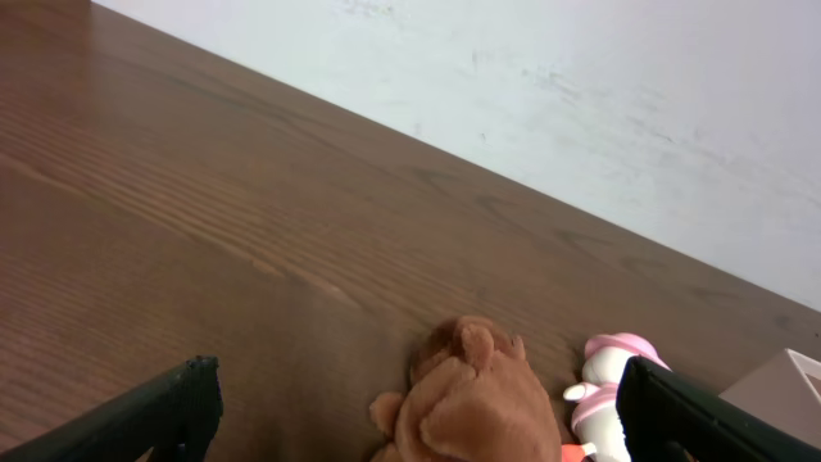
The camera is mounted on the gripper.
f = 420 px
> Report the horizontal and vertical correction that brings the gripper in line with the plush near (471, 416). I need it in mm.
26 right; 80 down
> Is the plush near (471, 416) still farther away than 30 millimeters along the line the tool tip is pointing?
Yes.
